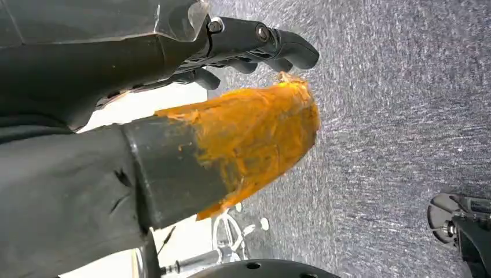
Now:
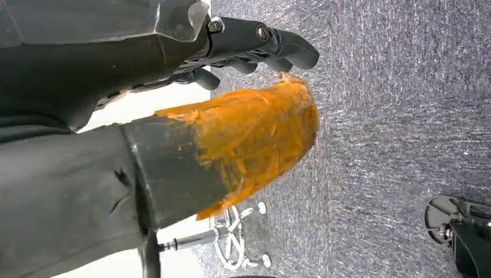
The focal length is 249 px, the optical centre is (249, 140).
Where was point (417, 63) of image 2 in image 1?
[403, 67]
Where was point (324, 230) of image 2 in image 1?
[329, 241]
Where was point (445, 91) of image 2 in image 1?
[433, 92]
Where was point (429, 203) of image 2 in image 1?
[430, 202]
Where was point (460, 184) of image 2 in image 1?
[458, 181]
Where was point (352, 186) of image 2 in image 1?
[353, 192]
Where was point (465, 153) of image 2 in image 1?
[460, 149]
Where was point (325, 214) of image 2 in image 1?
[328, 224]
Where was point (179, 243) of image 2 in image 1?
[181, 265]
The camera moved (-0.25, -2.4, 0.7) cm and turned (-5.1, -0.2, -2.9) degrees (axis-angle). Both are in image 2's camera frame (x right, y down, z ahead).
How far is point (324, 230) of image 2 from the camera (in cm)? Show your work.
In image 1: (329, 241)
Lens distortion: small
With the camera's turn undone = (329, 241) rotated by (5.1, 0.2, 2.9) degrees = (323, 220)
Disparity in y = 220 - 230 = -10 px
Pixels from centre = 220 - 140 = 80 px
Depth = (focal length * move down - pixels from centre * move ahead) / disparity = (249 * (-2.4) - 80 * 0.7) / (-10) = (-597.6 - 56) / (-10) = -653.6 / (-10) = 65.4 cm
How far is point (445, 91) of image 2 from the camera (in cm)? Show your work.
In image 1: (433, 92)
Lens distortion: small
With the camera's turn undone = (433, 92) rotated by (5.1, 0.2, 2.9) degrees = (441, 78)
Disparity in y = 78 - 91 = -13 px
Pixels from centre = 78 - 140 = -62 px
Depth = (focal length * move down - pixels from centre * move ahead) / disparity = (249 * (-2.4) - (-62) * 0.7) / (-13) = (-597.6 - (-43.4)) / (-13) = -554.2 / (-13) = 42.6 cm
